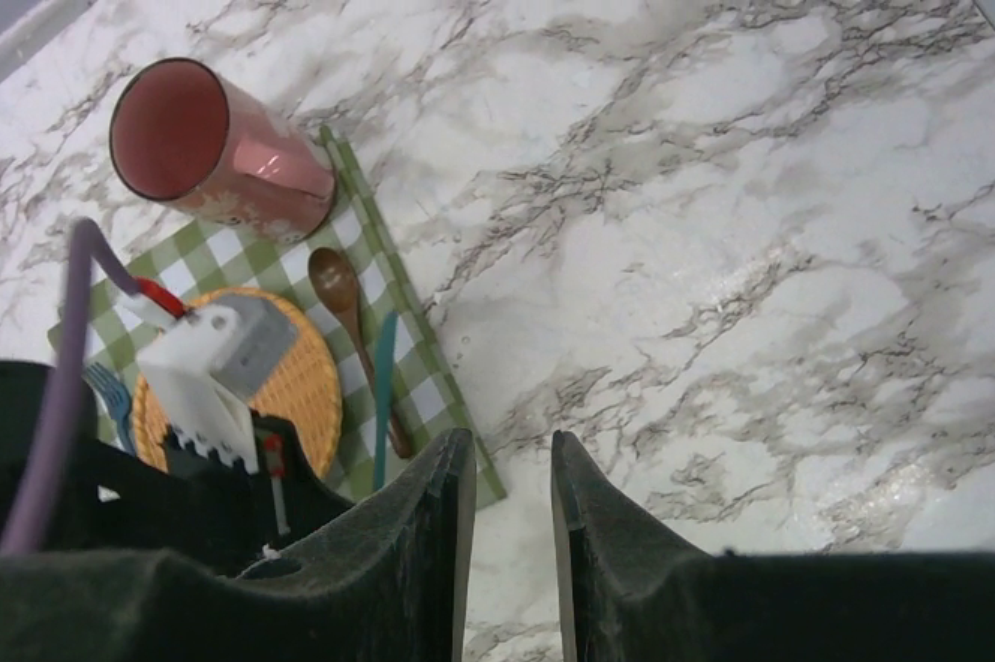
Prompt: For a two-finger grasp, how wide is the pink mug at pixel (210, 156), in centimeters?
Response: Approximately 7.9 centimetres.

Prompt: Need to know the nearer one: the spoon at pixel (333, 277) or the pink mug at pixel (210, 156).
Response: The pink mug.

